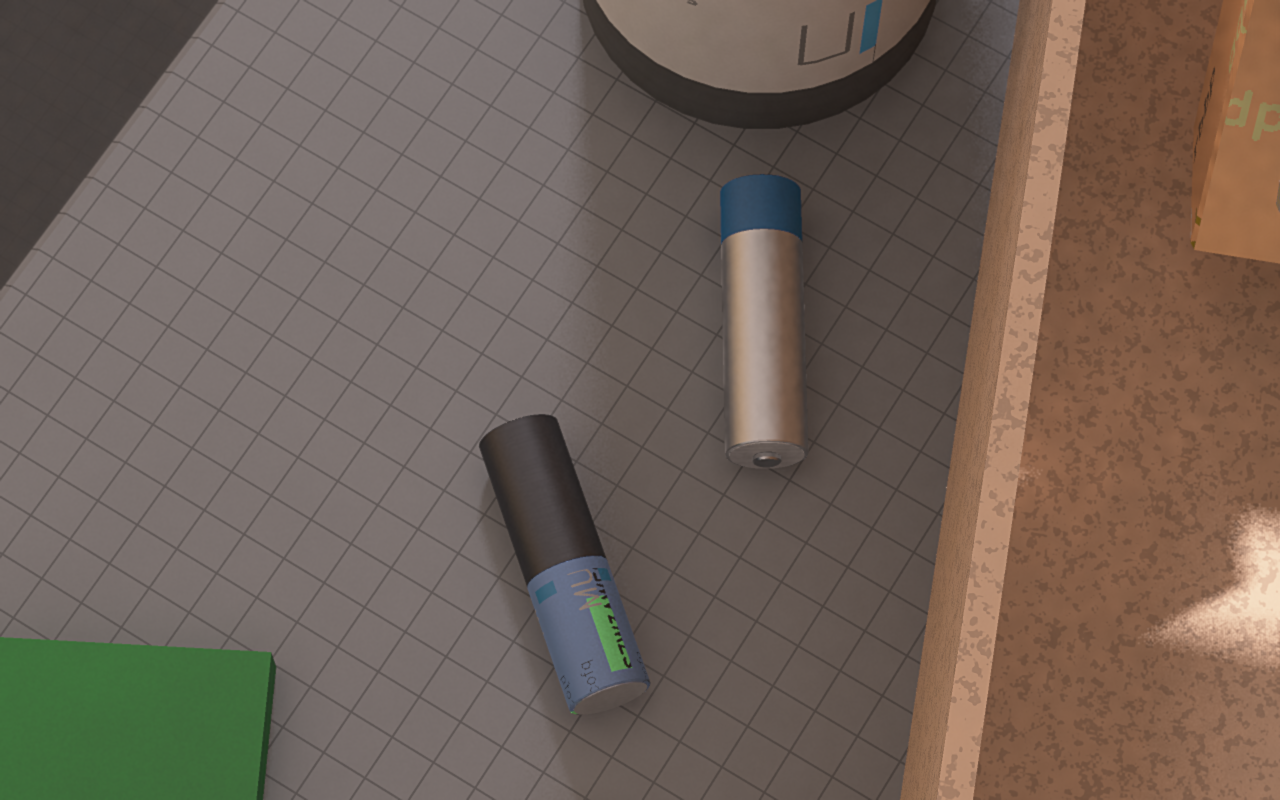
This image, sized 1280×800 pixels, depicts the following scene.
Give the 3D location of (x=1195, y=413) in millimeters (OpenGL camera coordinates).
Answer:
(96, -2, -570)

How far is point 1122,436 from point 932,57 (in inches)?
3.17

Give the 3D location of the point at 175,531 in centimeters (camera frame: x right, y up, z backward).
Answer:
(-8.0, -2.3, -56.5)

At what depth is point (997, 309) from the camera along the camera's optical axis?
482 mm

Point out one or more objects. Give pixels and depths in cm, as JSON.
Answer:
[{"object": "battery", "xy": [564, 564], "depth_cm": 54.8}]

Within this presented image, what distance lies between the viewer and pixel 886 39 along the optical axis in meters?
0.576

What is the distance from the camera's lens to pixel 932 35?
0.599 metres

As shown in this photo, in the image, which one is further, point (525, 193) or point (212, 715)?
point (525, 193)

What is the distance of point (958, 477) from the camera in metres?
0.525

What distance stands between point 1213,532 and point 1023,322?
0.126m

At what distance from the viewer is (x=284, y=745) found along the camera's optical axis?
0.551 metres

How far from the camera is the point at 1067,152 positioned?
1.928 feet

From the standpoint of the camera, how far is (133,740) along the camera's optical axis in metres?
0.543

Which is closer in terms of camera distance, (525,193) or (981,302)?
(981,302)

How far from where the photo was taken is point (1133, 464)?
0.566 m

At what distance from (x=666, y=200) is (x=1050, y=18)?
13.4 cm

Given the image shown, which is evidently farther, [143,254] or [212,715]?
[143,254]

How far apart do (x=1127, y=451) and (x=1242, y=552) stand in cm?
2.6
